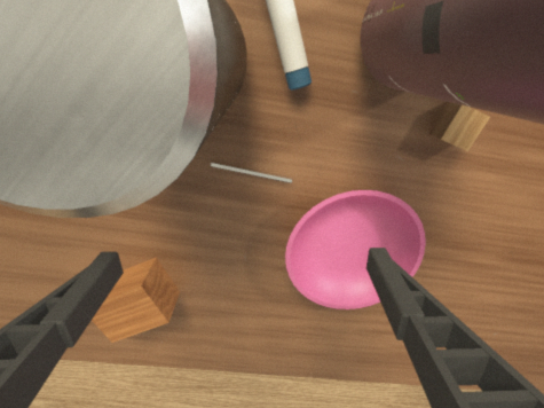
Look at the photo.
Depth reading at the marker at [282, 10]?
14.8 cm.
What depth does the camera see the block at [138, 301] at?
19.3 cm.
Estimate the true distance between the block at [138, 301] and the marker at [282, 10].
17.6 cm.
